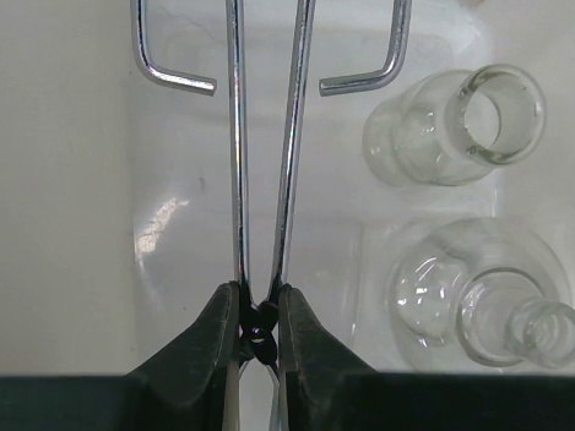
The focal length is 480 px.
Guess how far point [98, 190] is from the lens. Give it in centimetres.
About 22.2 cm.
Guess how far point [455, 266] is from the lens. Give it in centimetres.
About 19.8 cm.
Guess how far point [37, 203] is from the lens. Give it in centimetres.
About 21.7 cm.
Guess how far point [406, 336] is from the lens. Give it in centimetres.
About 24.8 cm.
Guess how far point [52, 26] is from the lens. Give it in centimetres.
About 21.8 cm.
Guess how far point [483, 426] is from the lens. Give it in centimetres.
About 3.2 cm.
